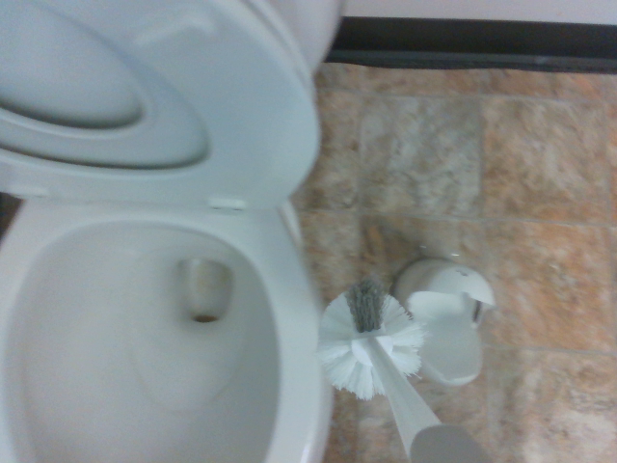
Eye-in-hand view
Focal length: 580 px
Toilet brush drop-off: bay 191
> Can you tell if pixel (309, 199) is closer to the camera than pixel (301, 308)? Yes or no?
No.
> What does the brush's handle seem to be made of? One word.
Plastic
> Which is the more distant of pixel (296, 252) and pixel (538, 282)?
Pixel (538, 282).
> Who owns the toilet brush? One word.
Unknown
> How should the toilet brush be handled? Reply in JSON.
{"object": "toilet brush", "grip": "hold by the handle", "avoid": "touching the bristles"}
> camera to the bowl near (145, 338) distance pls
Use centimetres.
75.8 cm.
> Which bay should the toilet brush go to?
Bay 191
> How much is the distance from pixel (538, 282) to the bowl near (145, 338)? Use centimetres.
58.8 cm.
